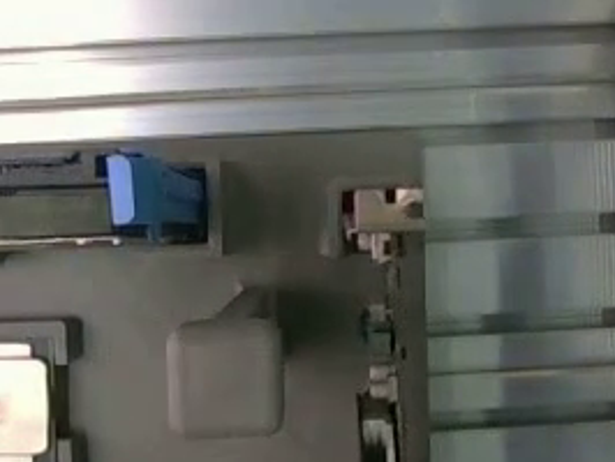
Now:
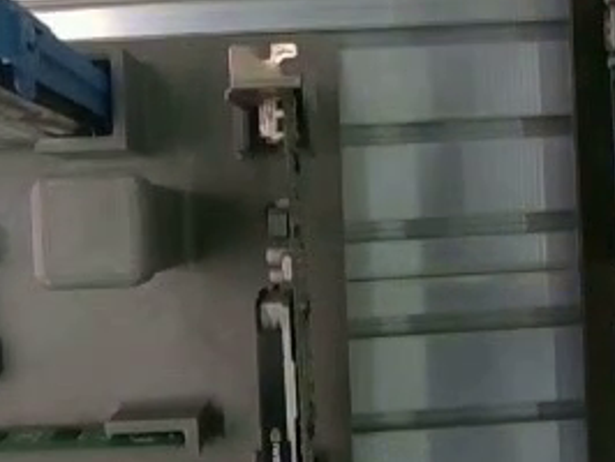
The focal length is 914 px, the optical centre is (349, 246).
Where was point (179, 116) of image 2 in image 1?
[263, 213]
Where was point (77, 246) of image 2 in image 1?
[215, 400]
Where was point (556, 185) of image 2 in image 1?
out of view
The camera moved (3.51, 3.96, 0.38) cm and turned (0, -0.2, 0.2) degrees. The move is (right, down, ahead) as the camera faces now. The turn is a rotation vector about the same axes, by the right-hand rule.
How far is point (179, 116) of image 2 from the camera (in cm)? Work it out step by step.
Match in image 1: (263, 213)
Lens distortion: small
Corrected for the turn = (263, 213) rotated by (0, 0.2, -0.2) degrees = (266, 213)
Shift in y = 213 − 116 = 97 px
Pixels from centre = 213 − 246 = -33 px
Depth = (focal length × move down − pixels from centre × move ahead) ÷ shift = (914 × 3.96 − (-33) × 0.38) ÷ 97 = (3619.44 − (-12.54)) ÷ 97 = 3631.98 ÷ 97 = 37.4 cm
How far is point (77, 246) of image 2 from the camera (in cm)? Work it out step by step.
Match in image 1: (215, 400)
Lens distortion: small
Corrected for the turn = (215, 400) rotated by (0, 0.2, -0.2) degrees = (219, 400)
Shift in y = 400 − 246 = 154 px
Pixels from centre = 400 − 246 = 154 px
Depth = (focal length × move down − pixels from centre × move ahead) ÷ shift = (914 × 3.96 − 154 × 0.38) ÷ 154 = (3619.44 − 58.52) ÷ 154 = 3560.92 ÷ 154 = 23.1 cm
